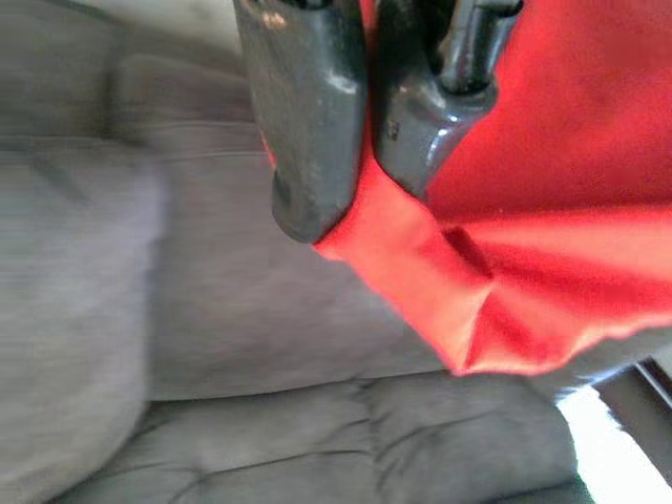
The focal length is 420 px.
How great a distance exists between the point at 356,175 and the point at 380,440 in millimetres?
972

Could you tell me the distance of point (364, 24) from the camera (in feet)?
0.20

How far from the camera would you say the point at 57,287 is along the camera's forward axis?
329 mm

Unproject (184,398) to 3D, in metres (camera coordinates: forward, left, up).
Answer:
(0.805, 0.302, -0.285)

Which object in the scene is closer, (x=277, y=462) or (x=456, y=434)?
(x=277, y=462)

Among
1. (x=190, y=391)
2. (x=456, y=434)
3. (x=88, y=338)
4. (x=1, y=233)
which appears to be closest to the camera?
(x=1, y=233)

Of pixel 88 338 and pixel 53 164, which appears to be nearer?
pixel 53 164

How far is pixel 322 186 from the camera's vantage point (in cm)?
6.5

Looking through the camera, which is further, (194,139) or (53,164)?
(194,139)

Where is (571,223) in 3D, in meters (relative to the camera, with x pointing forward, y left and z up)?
(0.104, -0.058, 0.007)

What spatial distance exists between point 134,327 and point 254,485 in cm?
49.5

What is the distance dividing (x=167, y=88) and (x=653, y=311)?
466 millimetres

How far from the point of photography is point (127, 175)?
35.7cm

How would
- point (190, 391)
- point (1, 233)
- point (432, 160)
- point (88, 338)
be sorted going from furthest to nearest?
point (190, 391) > point (88, 338) > point (1, 233) > point (432, 160)

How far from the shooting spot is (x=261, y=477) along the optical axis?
81.1cm

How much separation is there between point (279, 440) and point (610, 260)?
0.84 m

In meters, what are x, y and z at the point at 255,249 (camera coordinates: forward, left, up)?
(0.501, 0.101, 0.003)

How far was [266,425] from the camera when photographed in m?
0.83

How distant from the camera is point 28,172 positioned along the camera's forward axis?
29.4cm

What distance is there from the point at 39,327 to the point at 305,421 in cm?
61.6

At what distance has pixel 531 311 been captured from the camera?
10.4cm

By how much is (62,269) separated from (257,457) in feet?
2.08

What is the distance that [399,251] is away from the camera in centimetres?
7.2
